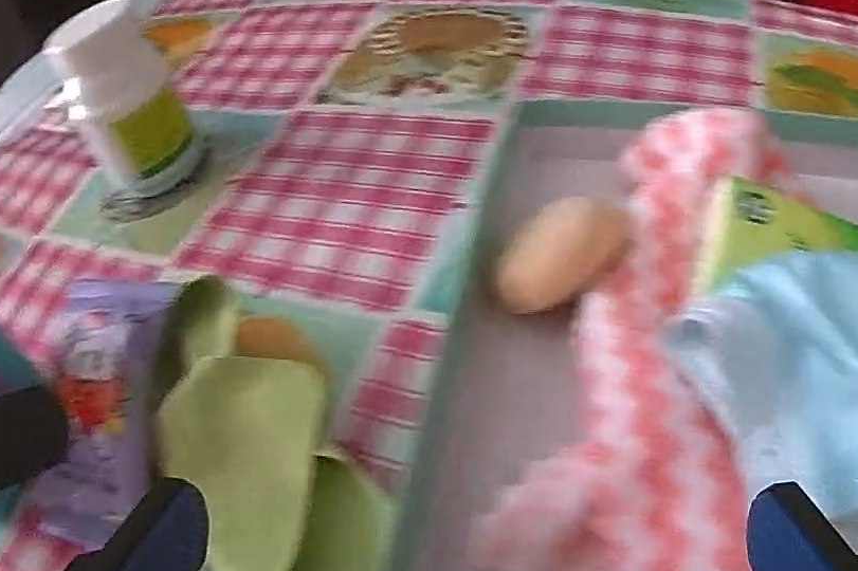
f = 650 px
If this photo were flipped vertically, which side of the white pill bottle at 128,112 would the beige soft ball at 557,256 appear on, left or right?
Right.
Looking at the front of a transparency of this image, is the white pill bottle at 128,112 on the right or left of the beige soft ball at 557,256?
Left.
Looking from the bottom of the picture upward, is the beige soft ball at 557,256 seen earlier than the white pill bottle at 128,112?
Yes.
